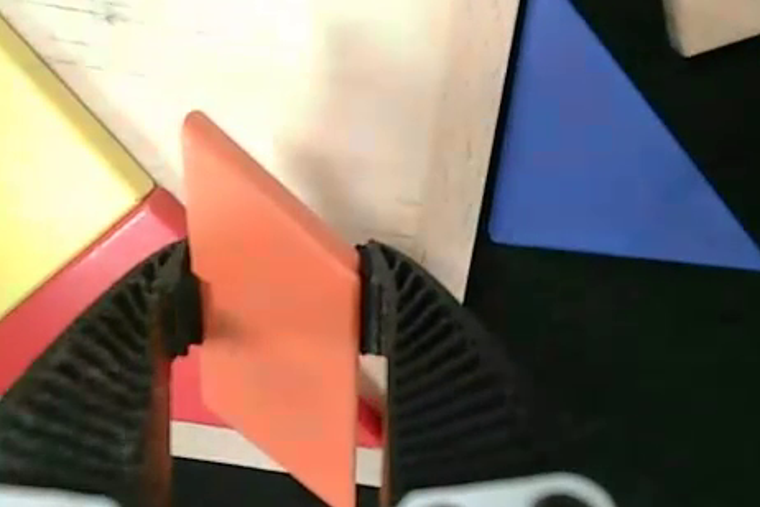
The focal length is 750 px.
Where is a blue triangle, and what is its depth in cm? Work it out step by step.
Position in the image: (594, 176)
Edge pixels: (494, 240), (656, 116)
Apparent span = sqrt((656 - 494)^2 + (240 - 116)^2) = 204 px
Physical span ≈ 3.5 cm
Depth = focal length * physical span / apparent span = 750 * 3.5 / 204 = 12.9 cm
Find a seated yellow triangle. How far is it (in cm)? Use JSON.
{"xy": [13, 178], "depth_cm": 14.9}
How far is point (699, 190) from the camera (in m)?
0.132
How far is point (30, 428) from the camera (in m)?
0.088
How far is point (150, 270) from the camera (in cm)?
12.3
